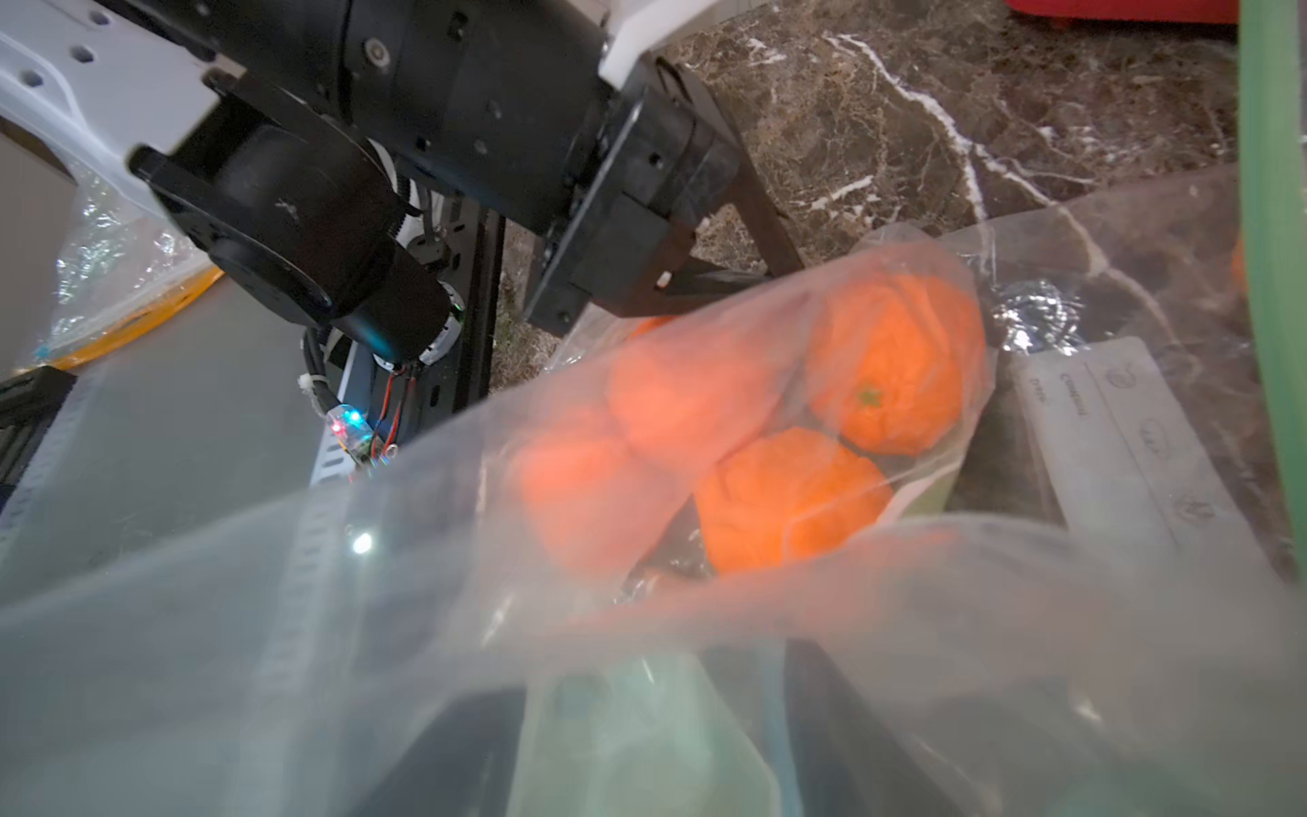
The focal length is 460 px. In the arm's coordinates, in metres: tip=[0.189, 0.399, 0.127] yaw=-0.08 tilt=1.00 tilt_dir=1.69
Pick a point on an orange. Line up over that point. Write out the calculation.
Orange: pixel (792, 495)
Going straight down, the gripper lands at: (731, 672)
Error right in the picture ≈ 0.033 m
Error up in the picture ≈ 0.053 m
Picture right, in the arm's axes = (cos(yaw), sin(yaw)) = (cos(-0.08), sin(-0.08)) = (0.997, -0.080)
Picture up, in the arm's axes = (-sin(yaw), cos(yaw)) = (0.080, 0.997)
Move = error right × picture right + error up × picture up = 0.033 × (0.997, -0.080) + 0.053 × (0.080, 0.997) = (0.037, 0.050) m
New position = tip + move = (0.189, 0.399) + (0.037, 0.050) = (0.226, 0.449) m
Length of the move = √(0.037² + 0.050²) = 0.062 m
Already lined up (within 0.02 m)? 0.062 ≥ 0.02, so no
